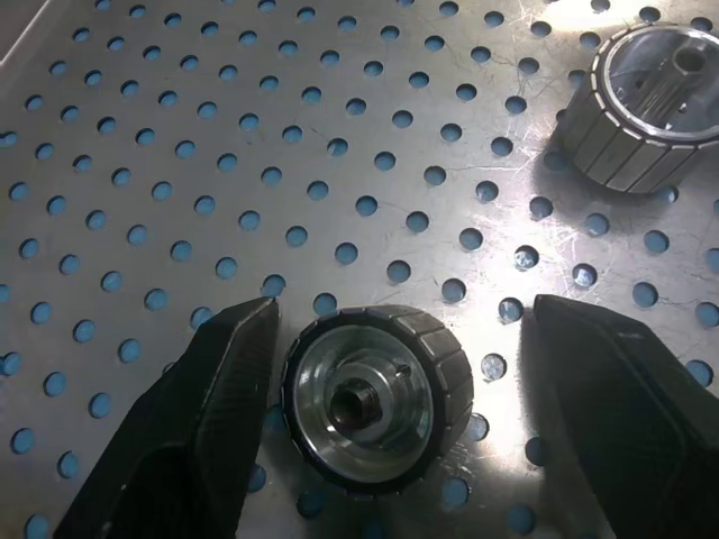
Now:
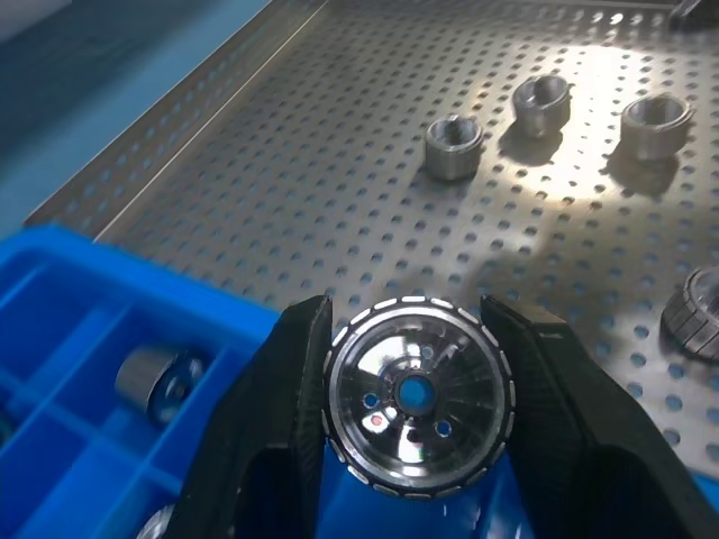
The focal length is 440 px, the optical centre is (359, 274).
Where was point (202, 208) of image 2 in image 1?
[35, 268]
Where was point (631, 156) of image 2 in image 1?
out of view
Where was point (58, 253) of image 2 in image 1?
out of view
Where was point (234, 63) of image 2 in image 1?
out of view
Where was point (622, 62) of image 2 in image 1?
out of view
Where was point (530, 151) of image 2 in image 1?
out of view
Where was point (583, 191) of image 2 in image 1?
out of view
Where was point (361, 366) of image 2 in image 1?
moved
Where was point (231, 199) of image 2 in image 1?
[101, 243]
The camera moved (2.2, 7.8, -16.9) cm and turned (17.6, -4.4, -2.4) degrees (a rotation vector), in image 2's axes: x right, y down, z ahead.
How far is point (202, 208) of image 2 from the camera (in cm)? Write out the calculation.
Same point in image 1: (35, 268)
Lens distortion: small
Corrected for the turn = (35, 268) rotated by (-17.6, 4.4, 2.4) degrees = (71, 391)
Disparity in y = 391 - 208 = 183 px
Pixels from centre = 391 - 274 = 117 px
Depth = (focal length · move down - pixels from centre · move ahead) / disparity = (440 · 7.8 - 117 · (-16.9)) / 183 = (3432 - (-1977.3)) / 183 = 5409.3 / 183 = 29.6 cm
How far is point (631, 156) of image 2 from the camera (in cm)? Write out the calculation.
Same point in image 1: out of view, so can't triangulate
Depth ≈ 26.8 cm
